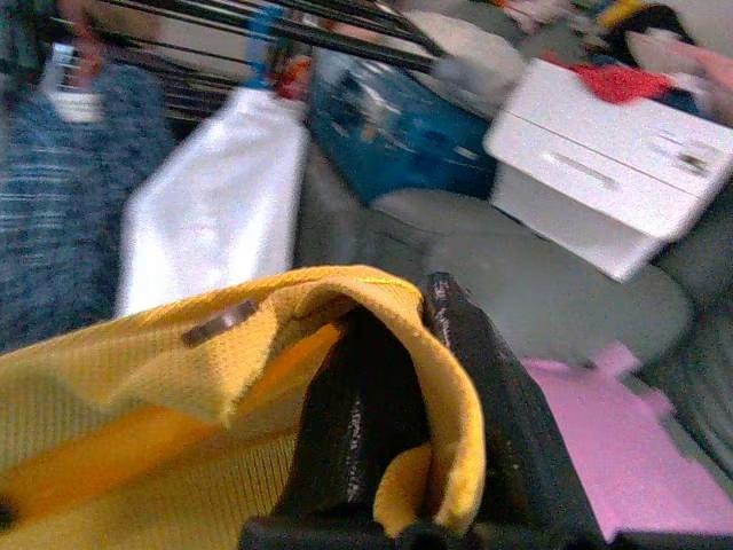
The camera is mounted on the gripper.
The spot at pixel (419, 115) or the spot at pixel (428, 70), which one's closer? -> That's the spot at pixel (428, 70).
How far away from the viewer does the spot at pixel (432, 50) sit? A rough figure will do. -> I'd estimate 65 centimeters.
What depth does the camera see the spot at pixel (242, 135) at? A rough figure will do. -> The camera is 49 centimeters from the spot at pixel (242, 135).
how far away is the spot at pixel (198, 405) from the camera in this shot
A rough figure will do. -> The depth is 6 centimeters.
camera to the spot at pixel (695, 170) distance pls
A rough figure will do. -> Approximately 74 centimeters.
